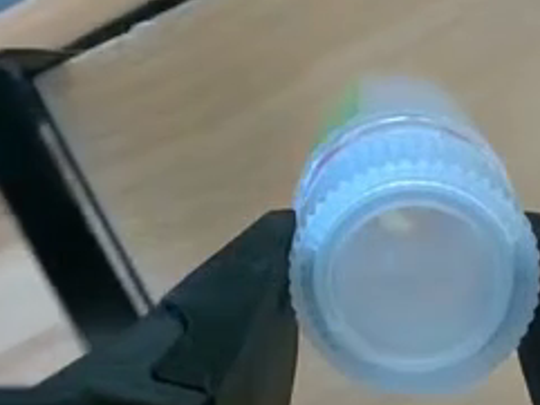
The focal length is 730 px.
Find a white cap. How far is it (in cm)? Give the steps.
Pixel: (411, 271)
Edges: (415, 115), (415, 392)
Apparent size = 392 - 115 = 277 px
True size ≈ 3.7 cm
Depth = focal length * true size / apparent size = 730 * 3.7 / 277 = 9.8 cm
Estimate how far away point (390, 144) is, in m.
0.10
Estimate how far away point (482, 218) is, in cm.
9.1
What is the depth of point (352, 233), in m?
0.09
